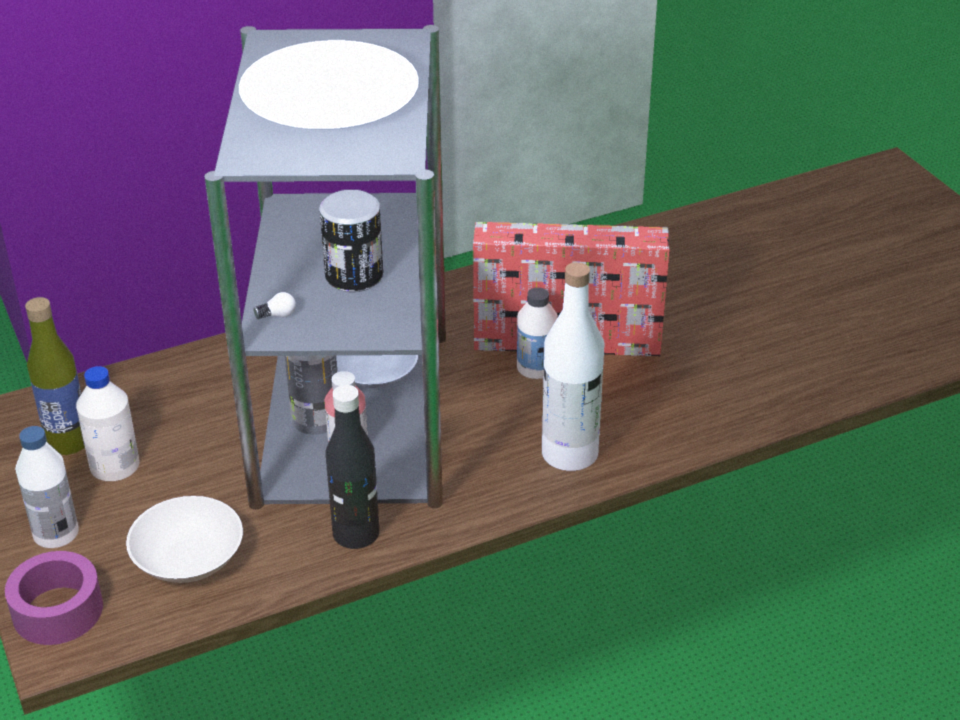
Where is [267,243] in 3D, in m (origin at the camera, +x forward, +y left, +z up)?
(2.068, 0.278, 0.153)

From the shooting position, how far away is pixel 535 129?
11.501 ft

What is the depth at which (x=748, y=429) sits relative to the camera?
2160 mm

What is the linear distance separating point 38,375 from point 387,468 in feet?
1.534

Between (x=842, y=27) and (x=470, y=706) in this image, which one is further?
(x=842, y=27)

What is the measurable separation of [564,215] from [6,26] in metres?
1.420

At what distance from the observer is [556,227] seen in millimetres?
2210

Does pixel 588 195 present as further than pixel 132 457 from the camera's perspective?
Yes

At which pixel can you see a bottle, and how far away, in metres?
[351,475], 1.908 metres

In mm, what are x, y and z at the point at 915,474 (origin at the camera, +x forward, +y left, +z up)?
(3043, -839, -221)

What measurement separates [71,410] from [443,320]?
54.2cm

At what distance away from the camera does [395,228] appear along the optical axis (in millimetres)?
2093

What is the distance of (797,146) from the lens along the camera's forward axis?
3.985 m

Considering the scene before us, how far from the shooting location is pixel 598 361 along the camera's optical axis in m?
1.999

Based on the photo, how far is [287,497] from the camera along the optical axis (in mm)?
2050

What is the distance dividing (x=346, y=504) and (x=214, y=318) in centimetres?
141.8

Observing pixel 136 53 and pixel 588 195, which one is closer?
pixel 136 53

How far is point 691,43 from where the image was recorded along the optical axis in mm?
4416
